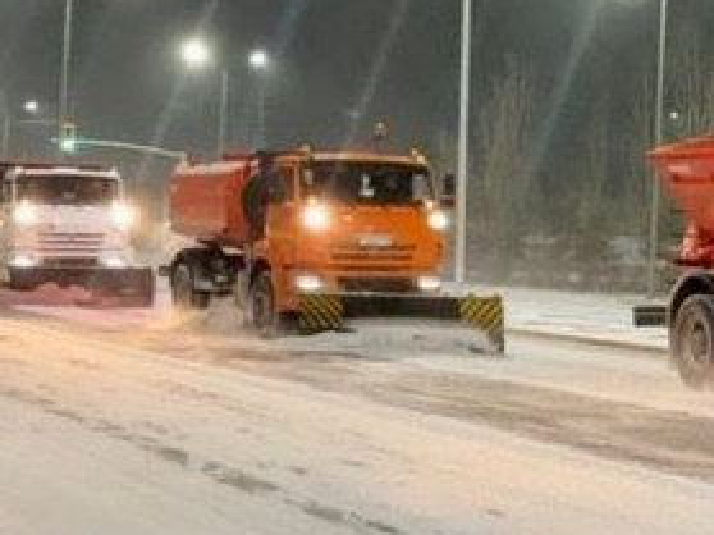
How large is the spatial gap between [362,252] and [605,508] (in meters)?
15.0

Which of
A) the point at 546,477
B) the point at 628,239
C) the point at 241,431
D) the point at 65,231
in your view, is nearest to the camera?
the point at 546,477

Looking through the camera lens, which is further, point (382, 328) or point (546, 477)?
point (382, 328)

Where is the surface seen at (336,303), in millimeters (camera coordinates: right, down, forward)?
(-273, 493, 26591)

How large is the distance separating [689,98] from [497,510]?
49723 millimetres

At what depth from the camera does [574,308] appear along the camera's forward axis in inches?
1754

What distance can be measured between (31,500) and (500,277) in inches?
2123

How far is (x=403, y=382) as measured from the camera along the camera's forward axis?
21403mm

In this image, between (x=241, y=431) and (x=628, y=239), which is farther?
(x=628, y=239)

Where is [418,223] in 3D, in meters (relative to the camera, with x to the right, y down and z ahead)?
(0.88, -0.62, 27.53)

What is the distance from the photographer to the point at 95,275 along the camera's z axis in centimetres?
3665

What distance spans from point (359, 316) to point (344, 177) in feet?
7.08

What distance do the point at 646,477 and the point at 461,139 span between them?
73.5 feet

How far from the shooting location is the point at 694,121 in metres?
60.3

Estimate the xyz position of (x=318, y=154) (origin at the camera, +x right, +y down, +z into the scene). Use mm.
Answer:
(-539, -1615, 27805)

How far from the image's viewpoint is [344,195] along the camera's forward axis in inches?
1078

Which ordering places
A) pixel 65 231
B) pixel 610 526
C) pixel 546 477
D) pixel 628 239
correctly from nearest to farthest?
pixel 610 526, pixel 546 477, pixel 65 231, pixel 628 239

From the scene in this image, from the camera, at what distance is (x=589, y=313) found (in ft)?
137

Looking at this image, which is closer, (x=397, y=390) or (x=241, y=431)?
(x=241, y=431)

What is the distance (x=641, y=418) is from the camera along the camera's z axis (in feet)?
59.4

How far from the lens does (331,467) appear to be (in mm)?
14111

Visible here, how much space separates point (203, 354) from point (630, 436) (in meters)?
9.54

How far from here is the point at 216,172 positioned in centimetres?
3184
